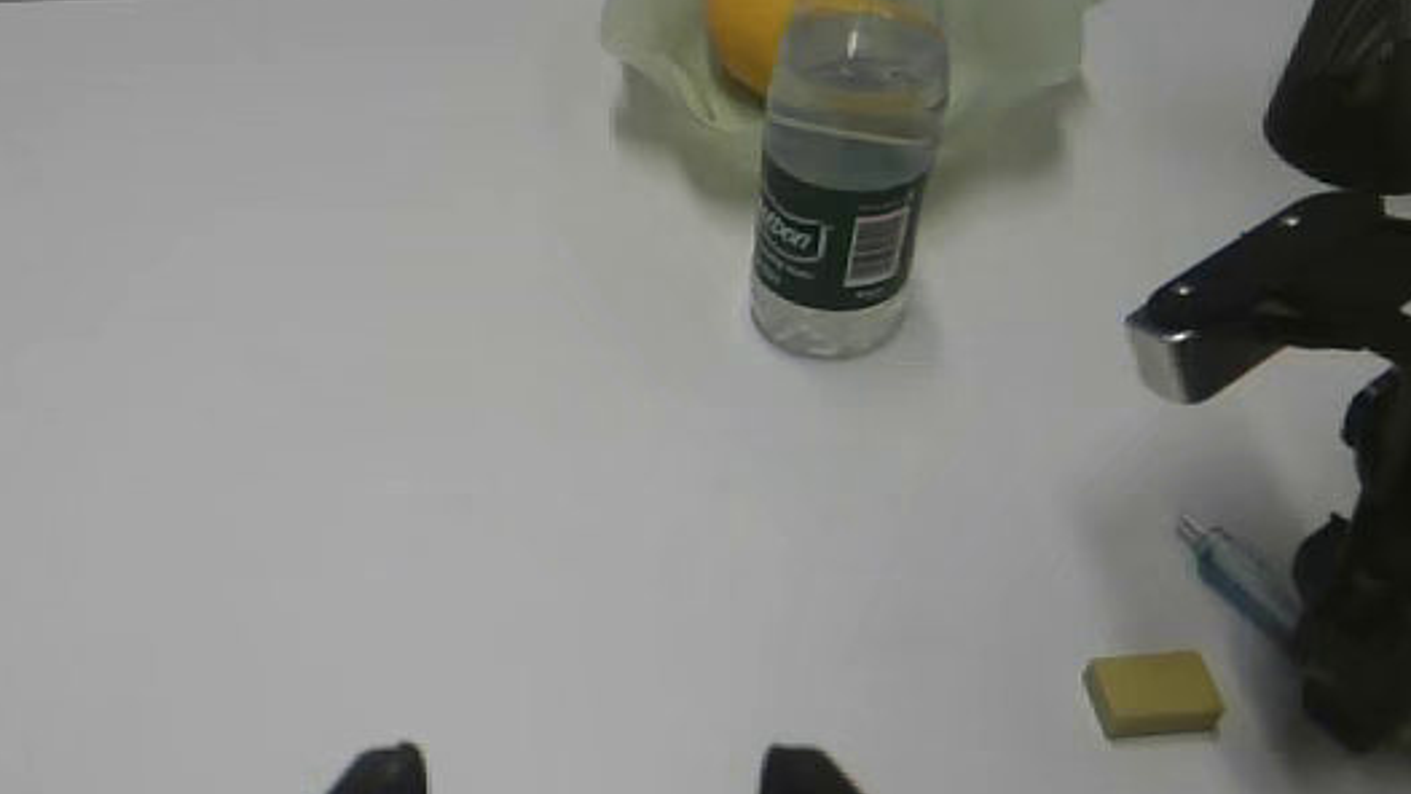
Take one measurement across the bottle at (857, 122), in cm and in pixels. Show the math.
True size ≈ 5.8 cm
Opposite edges: (767, 106), (941, 138)
Apparent size = √((941 − 767)² + (138 − 106)²) = 177 px
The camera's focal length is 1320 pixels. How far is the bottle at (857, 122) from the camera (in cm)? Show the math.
Distance = focal length × true size ÷ apparent size = 1320 × 5.8 ÷ 177 = 43.3 cm
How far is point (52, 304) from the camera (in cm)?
52.7
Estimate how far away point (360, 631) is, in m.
0.42
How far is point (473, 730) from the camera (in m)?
0.39
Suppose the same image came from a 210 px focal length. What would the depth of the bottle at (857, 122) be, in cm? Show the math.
Distance = focal length × true size ÷ apparent size = 210 × 5.8 ÷ 177 = 6.9 cm
